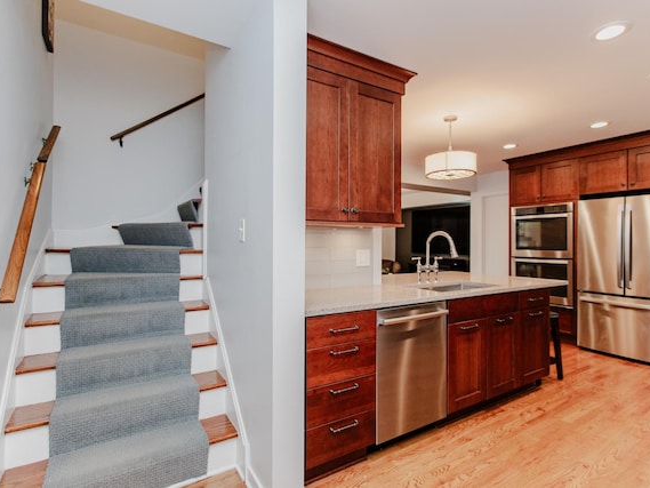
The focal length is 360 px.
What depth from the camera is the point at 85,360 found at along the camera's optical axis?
191cm

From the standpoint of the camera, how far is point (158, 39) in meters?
3.42

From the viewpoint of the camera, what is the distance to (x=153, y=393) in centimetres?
191

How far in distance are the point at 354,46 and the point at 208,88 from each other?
3.73 ft

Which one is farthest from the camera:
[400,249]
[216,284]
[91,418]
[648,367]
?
[400,249]

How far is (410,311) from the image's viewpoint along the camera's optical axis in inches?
84.5

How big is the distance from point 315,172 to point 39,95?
190 centimetres

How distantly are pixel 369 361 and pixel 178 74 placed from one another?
11.0 feet

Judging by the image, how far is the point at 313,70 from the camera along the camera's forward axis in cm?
213

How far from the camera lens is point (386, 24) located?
199cm

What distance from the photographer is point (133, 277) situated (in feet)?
8.02

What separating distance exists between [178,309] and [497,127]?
3434mm

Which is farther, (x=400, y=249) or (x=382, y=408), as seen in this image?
(x=400, y=249)

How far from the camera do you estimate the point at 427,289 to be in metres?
2.68

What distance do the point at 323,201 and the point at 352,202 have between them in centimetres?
22

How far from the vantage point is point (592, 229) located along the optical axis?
13.5 feet

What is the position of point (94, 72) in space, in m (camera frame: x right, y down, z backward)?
(-2.07, -1.53, -3.20)

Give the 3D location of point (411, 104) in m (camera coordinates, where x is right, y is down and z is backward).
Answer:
(0.76, -1.22, -3.12)

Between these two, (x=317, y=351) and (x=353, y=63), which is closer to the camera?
(x=317, y=351)

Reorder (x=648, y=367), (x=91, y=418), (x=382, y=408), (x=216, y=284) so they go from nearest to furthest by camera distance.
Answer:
(x=91, y=418)
(x=382, y=408)
(x=216, y=284)
(x=648, y=367)

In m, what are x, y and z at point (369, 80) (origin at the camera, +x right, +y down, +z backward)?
(0.29, -1.08, -2.36)

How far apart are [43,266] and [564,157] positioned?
553 cm

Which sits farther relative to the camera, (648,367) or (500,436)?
(648,367)
